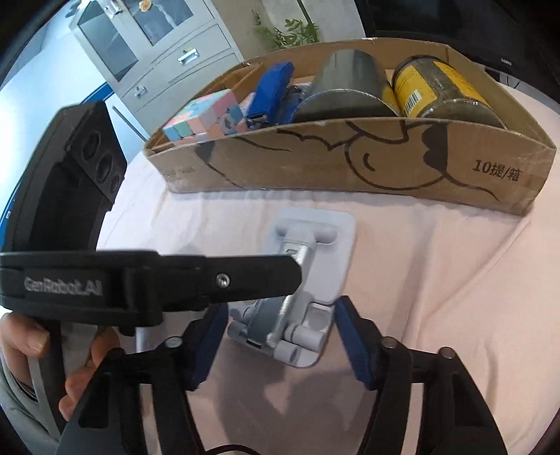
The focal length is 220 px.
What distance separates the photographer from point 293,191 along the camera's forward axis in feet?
0.689

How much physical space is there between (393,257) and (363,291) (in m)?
0.035

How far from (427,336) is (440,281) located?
0.139ft

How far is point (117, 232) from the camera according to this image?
31.2 cm

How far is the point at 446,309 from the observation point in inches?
4.55

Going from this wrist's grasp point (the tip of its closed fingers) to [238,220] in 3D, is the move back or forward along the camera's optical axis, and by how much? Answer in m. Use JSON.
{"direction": "forward", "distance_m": 0.087}

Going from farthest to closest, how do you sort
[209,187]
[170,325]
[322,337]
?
[209,187]
[170,325]
[322,337]

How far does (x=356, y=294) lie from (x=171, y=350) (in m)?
0.126

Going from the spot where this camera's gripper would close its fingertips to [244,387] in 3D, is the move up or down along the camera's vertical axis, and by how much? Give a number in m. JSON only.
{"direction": "down", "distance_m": 0.079}

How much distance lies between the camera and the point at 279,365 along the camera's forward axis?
0.140 metres

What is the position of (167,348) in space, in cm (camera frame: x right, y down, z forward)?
(-4.4, 4.3, 7.0)

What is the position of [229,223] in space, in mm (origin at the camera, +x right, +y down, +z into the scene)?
(-50, -18, 219)

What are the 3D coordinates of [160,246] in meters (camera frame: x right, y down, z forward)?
(-0.150, 0.007, 0.246)

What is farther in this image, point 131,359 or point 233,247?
point 233,247

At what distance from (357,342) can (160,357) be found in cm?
8.1

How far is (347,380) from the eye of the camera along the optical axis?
0.120 metres

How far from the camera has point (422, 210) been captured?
0.155 meters

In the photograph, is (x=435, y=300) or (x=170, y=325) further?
(x=170, y=325)

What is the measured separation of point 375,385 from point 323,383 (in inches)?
3.13

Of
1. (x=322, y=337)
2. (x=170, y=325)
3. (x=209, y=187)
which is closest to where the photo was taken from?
(x=322, y=337)

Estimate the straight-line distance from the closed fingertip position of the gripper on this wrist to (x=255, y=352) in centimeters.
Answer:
5.8

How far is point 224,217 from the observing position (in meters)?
0.225

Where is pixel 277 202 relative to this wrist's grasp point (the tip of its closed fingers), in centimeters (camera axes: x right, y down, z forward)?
(-0.1, -7.4, 8.0)

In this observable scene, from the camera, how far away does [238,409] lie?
131mm

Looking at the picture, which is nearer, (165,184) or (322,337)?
(322,337)

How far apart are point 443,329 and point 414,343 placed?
1.01 inches

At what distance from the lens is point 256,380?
14.0 centimetres
